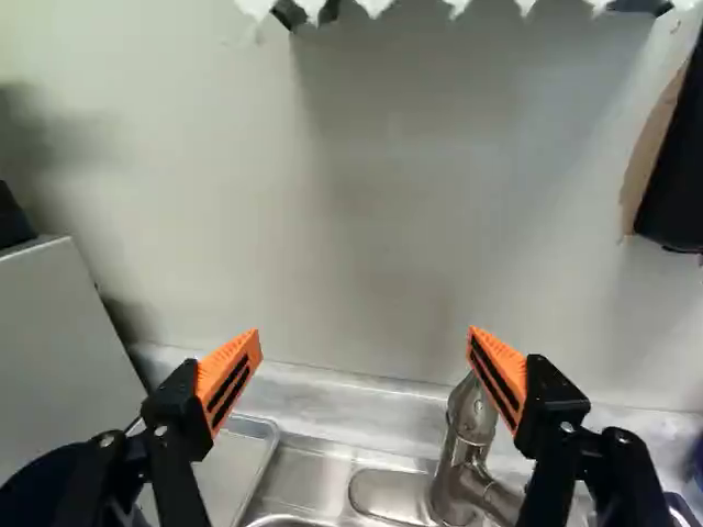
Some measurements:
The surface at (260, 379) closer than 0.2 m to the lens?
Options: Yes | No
No

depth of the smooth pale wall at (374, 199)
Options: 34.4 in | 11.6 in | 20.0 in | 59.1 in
11.6 in

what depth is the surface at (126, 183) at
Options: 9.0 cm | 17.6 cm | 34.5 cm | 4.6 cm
34.5 cm

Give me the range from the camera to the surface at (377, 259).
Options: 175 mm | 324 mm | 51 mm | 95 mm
324 mm

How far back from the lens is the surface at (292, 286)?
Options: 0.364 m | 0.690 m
0.364 m

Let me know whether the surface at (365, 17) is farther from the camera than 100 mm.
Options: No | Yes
Yes

